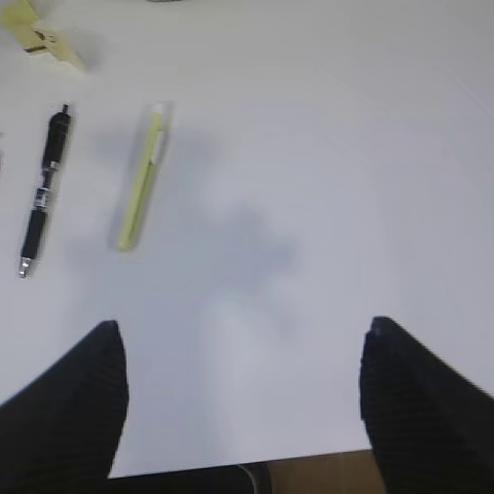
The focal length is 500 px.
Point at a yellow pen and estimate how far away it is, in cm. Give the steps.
Position in the image: (155, 138)
Endpoints: (125, 250), (164, 104)
Span in pixels = √((164 − 125)² + (250 − 104)²) = 151 px
Physical span ≈ 12.7 cm
Depth = focal length × physical span ÷ span in pixels = 500 × 12.7 ÷ 151 = 42.1 cm
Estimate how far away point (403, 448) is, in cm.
9.4
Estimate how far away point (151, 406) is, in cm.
38.2
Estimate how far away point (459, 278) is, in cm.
38.8
